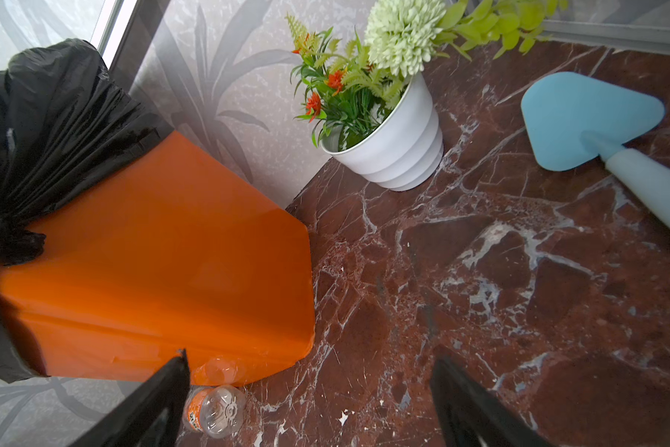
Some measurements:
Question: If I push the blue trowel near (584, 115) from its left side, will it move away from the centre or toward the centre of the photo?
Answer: away from the centre

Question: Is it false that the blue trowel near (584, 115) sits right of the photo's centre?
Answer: no

